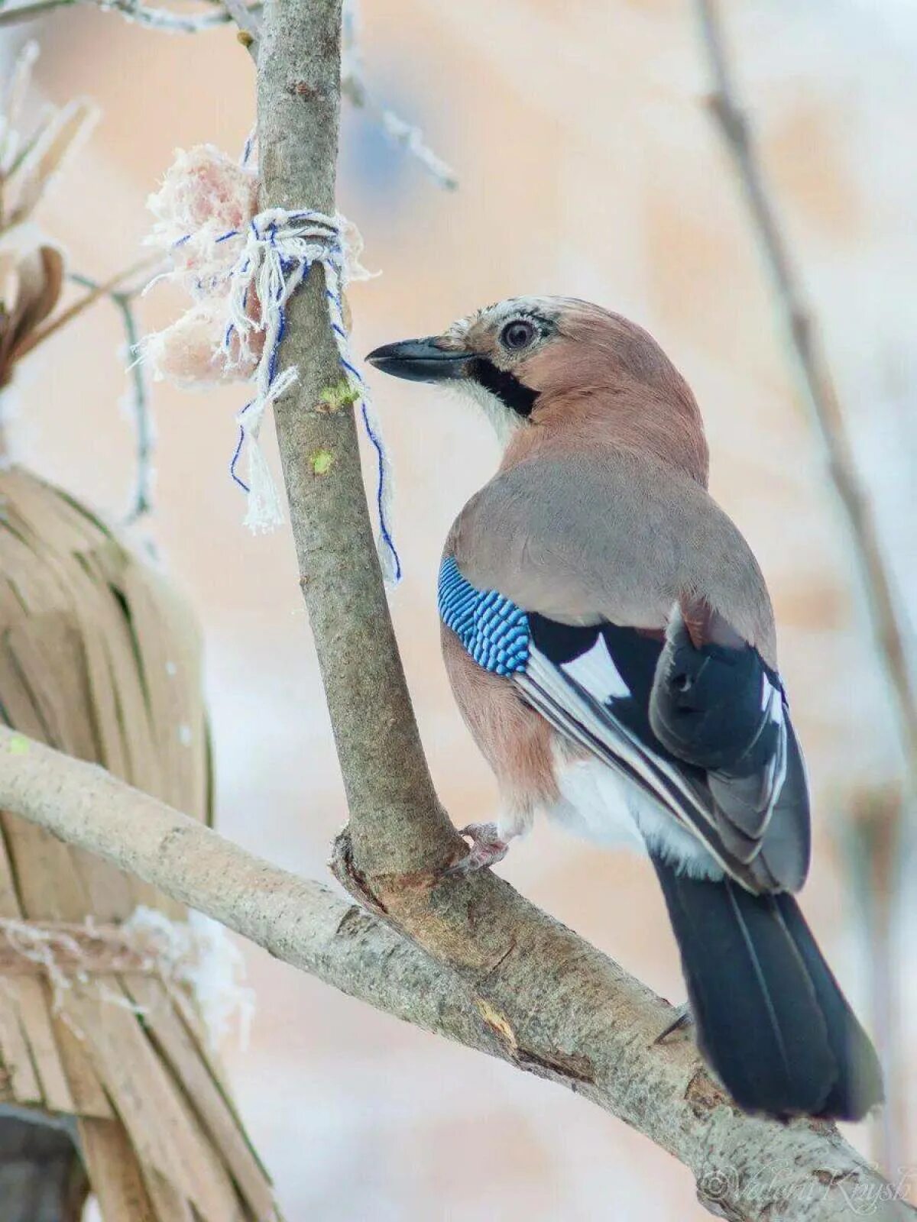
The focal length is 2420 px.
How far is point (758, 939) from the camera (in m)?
0.621
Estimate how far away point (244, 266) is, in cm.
65.8
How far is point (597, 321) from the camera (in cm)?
86.7
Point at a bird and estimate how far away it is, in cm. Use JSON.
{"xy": [636, 676], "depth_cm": 68.4}
